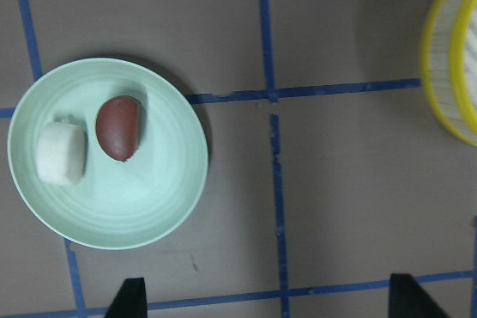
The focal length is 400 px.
How wide is the plate at column 125, row 204 from the gripper's point of view? In inches, please. Number only.
7.9
